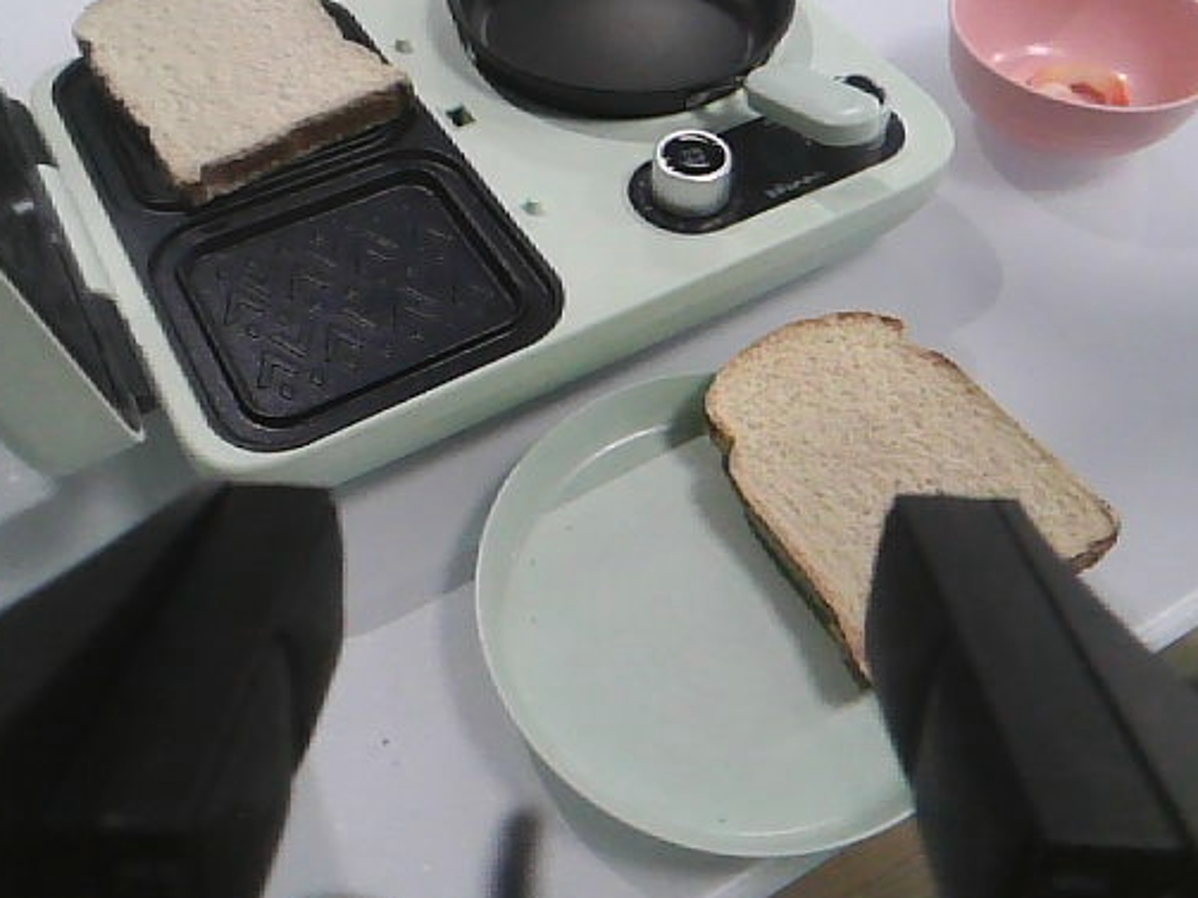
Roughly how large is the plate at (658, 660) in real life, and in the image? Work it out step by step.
Physical size ≈ 16.5 cm
Edge pixels: (550, 433), (768, 853)
Size in pixels = √((768 - 550)² + (853 - 433)²) = 473 px
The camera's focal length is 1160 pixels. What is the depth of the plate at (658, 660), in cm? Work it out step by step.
Depth = focal length · physical size / size in pixels = 1160 · 16.5 / 473 = 40.5 cm
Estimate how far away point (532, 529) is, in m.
0.44
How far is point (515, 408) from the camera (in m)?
0.48
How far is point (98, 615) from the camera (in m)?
0.08
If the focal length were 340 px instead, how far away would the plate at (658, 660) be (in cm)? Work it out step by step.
Depth = focal length · physical size / size in pixels = 340 · 16.5 / 473 = 11.9 cm
